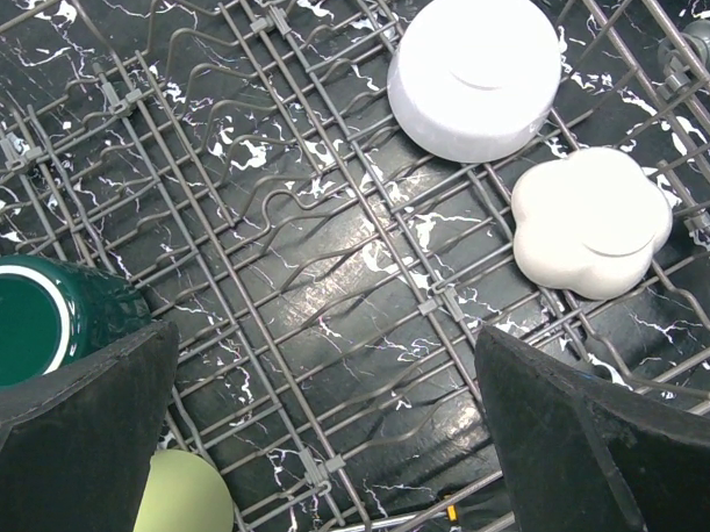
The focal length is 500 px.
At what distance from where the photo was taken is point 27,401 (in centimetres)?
8.2

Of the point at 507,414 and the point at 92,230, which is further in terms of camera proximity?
the point at 92,230

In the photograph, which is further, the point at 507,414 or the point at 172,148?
the point at 172,148

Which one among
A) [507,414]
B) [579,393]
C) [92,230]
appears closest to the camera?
[579,393]

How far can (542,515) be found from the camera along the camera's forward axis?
106mm

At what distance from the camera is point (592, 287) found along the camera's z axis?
0.306 metres

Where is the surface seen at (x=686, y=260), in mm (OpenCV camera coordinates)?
(215, -3, 333)

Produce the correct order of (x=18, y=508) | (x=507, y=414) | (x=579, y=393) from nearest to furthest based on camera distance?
(x=18, y=508)
(x=579, y=393)
(x=507, y=414)

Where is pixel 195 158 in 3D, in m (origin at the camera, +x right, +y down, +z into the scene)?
(-0.112, -0.075, 0.348)

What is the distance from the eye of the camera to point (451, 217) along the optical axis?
343 millimetres

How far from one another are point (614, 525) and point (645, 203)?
0.255 m

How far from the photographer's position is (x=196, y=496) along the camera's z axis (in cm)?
28.2

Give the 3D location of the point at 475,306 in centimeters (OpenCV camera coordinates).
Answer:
(7.9, 2.6, 33.5)

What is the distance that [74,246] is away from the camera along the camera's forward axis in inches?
13.62

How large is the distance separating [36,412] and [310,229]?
273mm

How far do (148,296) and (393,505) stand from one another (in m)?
0.215

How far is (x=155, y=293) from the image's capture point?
1.122 ft

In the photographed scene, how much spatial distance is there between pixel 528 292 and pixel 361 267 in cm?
11.0

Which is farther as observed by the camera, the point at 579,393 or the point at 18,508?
the point at 579,393

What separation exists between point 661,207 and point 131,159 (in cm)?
34.5

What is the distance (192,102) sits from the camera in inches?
14.18

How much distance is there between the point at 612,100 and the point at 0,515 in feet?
1.287

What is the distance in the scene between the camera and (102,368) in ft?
0.328
